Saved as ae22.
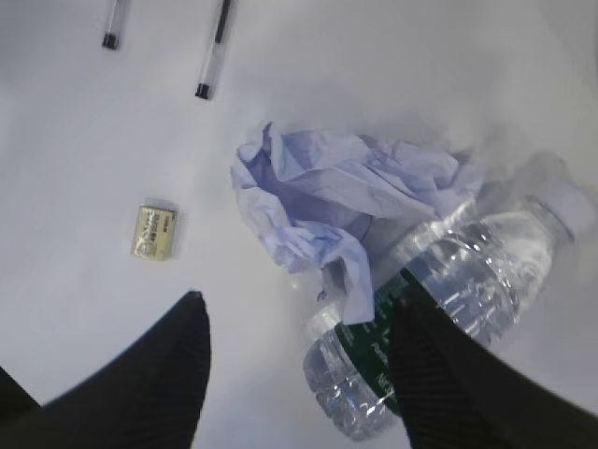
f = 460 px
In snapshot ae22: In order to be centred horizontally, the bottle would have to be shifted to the left.
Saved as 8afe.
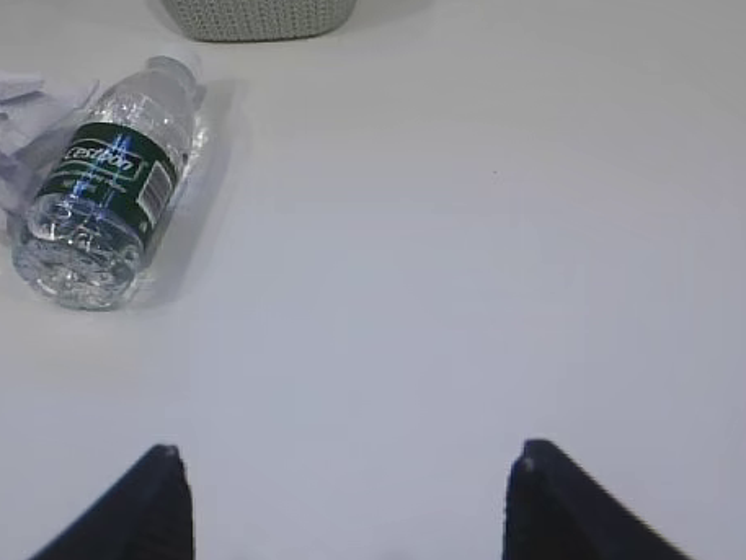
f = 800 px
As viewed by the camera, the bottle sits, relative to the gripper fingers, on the left.
